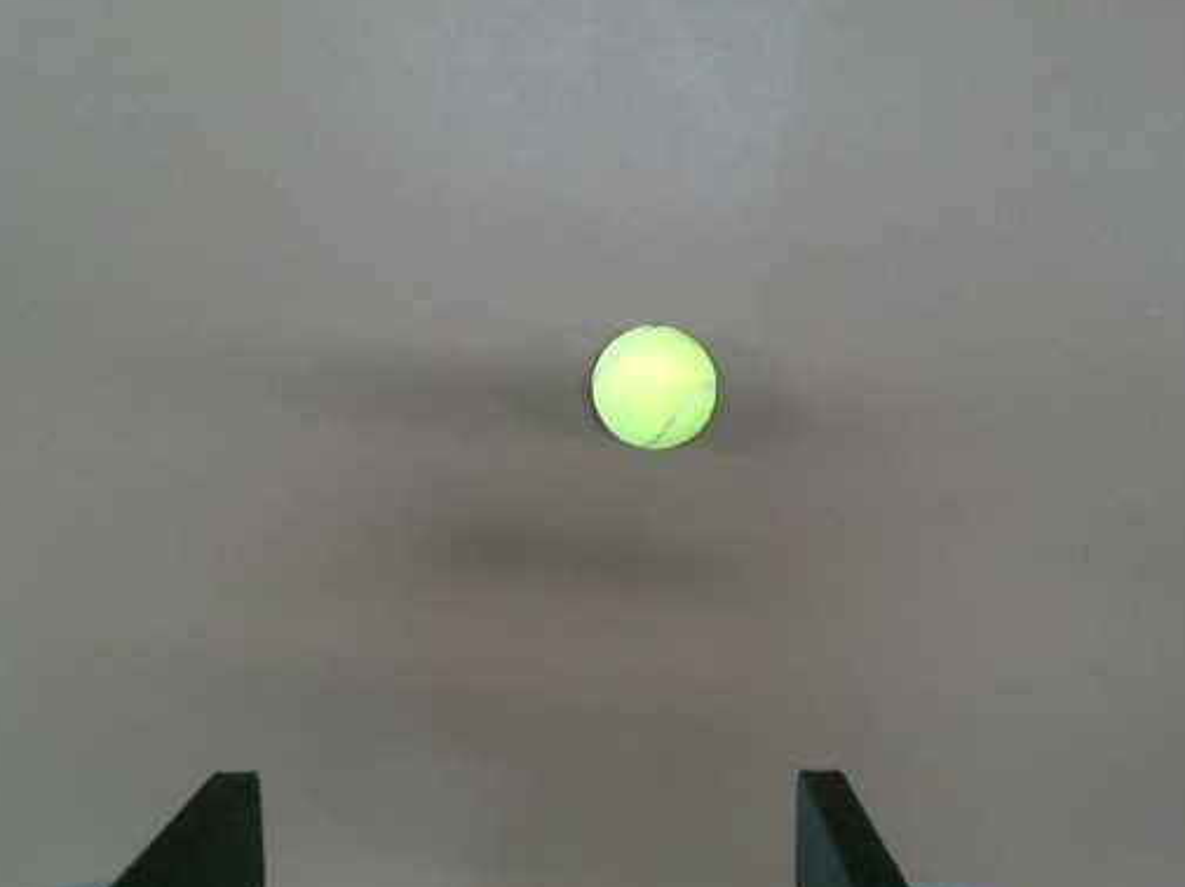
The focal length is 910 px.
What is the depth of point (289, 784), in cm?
58.7
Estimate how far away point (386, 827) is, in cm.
59.3
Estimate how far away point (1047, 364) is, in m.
0.509
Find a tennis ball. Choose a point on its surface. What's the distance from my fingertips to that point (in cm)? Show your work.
Where the fingertips would meet: pixel (532, 785), depth ≈ 16.4 cm
Tennis ball: pixel (653, 374), depth ≈ 46.7 cm
Forward = object depth − fingertip depth = 46.7 − 16.4 = 30.3 cm
Right of the fingertips ≈ 4.3 cm
Down from the fingertips ≈ -9.7 cm
Total distance = √(forward² + right² + down²) = √(30.3² + 4.3² + (-9.7)²) = 32.1 cm
